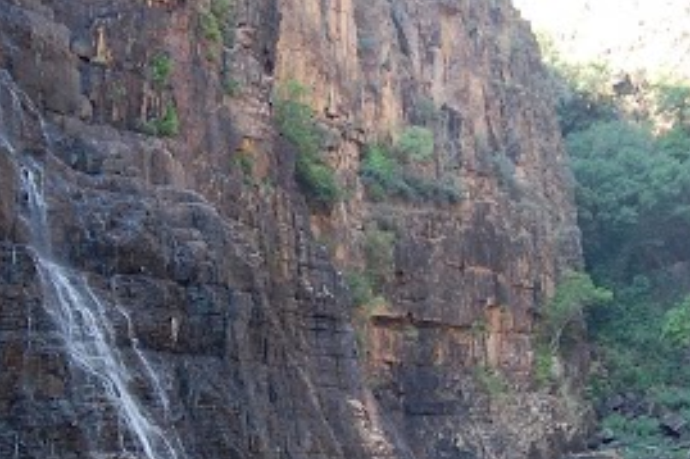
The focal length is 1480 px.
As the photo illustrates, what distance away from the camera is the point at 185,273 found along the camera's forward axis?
4314cm

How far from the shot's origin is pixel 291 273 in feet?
190

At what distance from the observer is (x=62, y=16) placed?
48.7m

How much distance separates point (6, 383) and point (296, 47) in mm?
43922

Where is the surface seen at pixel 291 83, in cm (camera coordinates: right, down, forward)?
(-272, -732, 7468)

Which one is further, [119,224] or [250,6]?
[250,6]

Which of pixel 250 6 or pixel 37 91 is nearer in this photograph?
pixel 37 91

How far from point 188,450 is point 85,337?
4.40 m

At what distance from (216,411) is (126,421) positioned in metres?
4.40

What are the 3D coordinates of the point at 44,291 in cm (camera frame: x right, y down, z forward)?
(-774, 158, 3798)

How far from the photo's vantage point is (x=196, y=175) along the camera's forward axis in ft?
170

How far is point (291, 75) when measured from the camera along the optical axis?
76.6 metres

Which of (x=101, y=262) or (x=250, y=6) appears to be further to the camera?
(x=250, y=6)

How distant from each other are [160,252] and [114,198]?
207 centimetres

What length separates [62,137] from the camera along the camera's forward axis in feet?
147

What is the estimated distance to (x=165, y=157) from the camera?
159ft

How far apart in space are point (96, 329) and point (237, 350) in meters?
6.43

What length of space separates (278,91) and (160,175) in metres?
26.2

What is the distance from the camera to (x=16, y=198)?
39228 millimetres

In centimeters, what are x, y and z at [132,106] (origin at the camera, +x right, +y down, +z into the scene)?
(-710, -410, 4946)

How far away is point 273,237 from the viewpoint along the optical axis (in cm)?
5765
